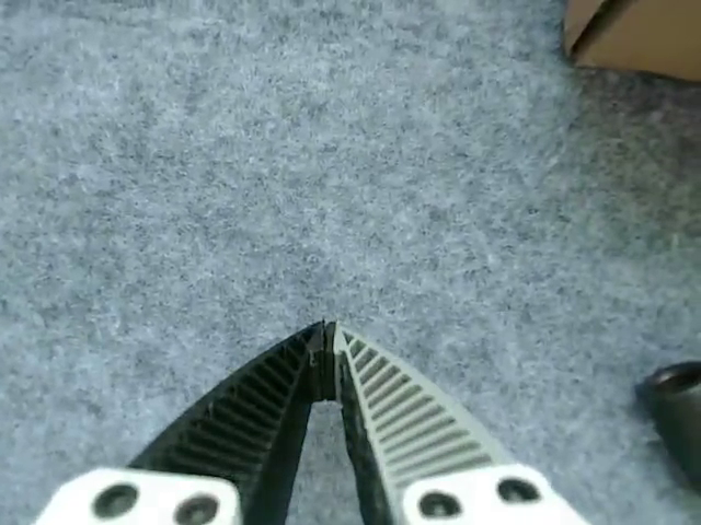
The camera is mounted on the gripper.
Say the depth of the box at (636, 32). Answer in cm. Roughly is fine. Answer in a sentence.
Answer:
In this image, the depth of the box at (636, 32) is roughly 10 centimetres.
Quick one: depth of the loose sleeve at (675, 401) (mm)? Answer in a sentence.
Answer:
From where the picture was taken, the loose sleeve at (675, 401) is about 113 millimetres away.
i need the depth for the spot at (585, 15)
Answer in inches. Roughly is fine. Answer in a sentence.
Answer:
The camera is separated from the spot at (585, 15) by 4 inches.
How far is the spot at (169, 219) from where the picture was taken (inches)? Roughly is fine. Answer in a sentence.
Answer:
From the viewpoint of this photo, the spot at (169, 219) is 5 inches away.
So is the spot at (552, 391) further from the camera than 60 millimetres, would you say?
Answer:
yes
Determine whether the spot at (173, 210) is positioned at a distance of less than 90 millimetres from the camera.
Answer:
no
